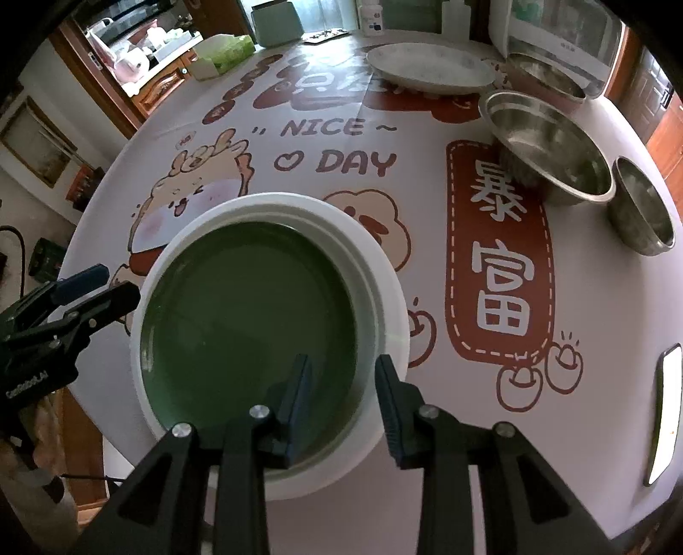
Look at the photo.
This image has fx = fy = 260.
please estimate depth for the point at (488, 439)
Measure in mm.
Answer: 66 mm from the camera.
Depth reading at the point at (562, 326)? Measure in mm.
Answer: Roughly 144 mm.
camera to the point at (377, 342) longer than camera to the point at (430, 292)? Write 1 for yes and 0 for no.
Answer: 0
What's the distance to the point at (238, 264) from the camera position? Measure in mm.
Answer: 179 mm, roughly.
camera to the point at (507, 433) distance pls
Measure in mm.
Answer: 62 mm from the camera.
